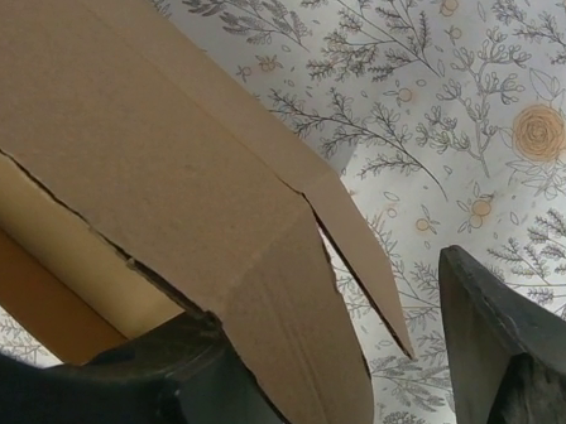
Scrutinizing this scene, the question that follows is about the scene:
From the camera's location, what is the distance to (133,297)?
397mm

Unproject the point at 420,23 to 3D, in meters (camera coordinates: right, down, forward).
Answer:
(0.093, -0.129, 0.357)

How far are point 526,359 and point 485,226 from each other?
0.316m

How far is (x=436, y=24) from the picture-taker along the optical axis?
0.356 meters

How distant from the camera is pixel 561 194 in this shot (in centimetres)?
35.4

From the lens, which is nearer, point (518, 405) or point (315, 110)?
point (518, 405)

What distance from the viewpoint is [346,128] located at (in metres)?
0.370

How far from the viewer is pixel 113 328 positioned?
0.400 metres

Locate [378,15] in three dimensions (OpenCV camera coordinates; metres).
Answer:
(0.065, -0.134, 0.360)

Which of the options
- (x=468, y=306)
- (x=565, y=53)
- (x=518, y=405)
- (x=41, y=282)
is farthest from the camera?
(x=41, y=282)

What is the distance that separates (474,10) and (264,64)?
0.486ft

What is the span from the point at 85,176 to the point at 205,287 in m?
0.026

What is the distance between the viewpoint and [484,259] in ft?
1.199

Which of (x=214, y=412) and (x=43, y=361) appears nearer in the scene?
(x=214, y=412)

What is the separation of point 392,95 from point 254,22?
0.106 metres

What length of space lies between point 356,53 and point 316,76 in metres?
0.032

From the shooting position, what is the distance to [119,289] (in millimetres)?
398

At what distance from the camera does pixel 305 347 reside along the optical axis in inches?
4.54

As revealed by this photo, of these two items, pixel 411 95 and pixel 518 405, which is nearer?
pixel 518 405

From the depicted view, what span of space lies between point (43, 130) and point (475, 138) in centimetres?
31.7

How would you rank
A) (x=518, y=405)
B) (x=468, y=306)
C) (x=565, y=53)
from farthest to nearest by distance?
(x=565, y=53) > (x=468, y=306) > (x=518, y=405)

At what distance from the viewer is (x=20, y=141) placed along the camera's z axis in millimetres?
91

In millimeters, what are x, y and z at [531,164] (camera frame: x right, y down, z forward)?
(171, -32, 355)
